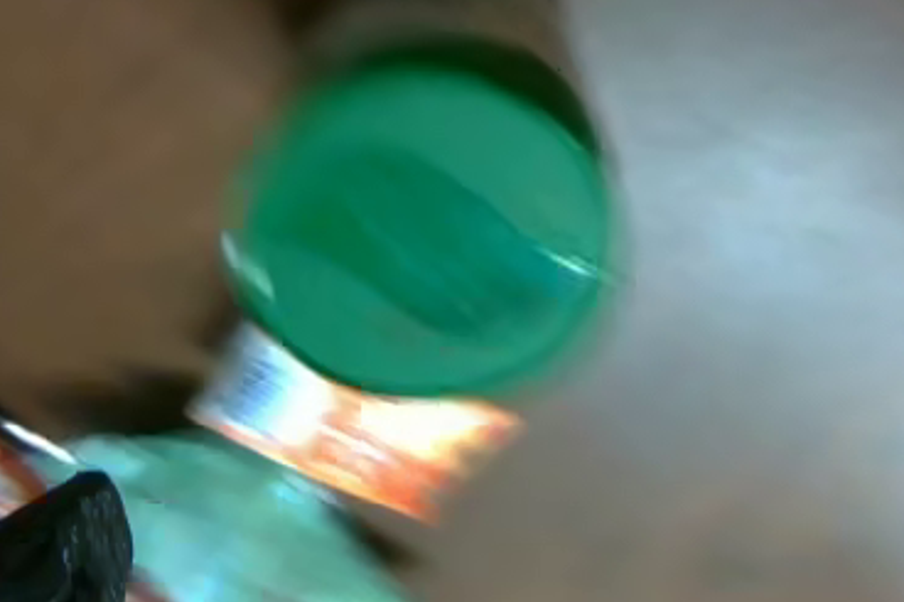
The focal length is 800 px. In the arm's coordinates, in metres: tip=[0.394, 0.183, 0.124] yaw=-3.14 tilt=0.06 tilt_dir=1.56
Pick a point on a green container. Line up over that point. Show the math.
Green container: pixel (423, 229)
Going straight down, the gripper lands at: (512, 332)
Offset right in the image ≈ -0.014 m
Offset up in the image ≈ 0.018 m
Image right, in the arm's axes = (cos(yaw), sin(yaw)) = (cos(-3.14), sin(-3.14)) = (-1.000, -0.002)
Image up, in the arm's axes = (-sin(yaw), cos(yaw)) = (0.002, -1.000)
Move = offset right * image right + offset up * image up = -0.014 * (-1.000, -0.002) + 0.018 * (0.002, -1.000) = (0.014, -0.018) m
Goal = tip + move = (0.394, 0.183) + (0.014, -0.018) = (0.408, 0.165) m
Distance to move = sqrt(0.014^2 + (-0.018)^2) = 0.023 m
Lined up to begin with (within 0.02 m)? 0.023 >= 0.02, so no
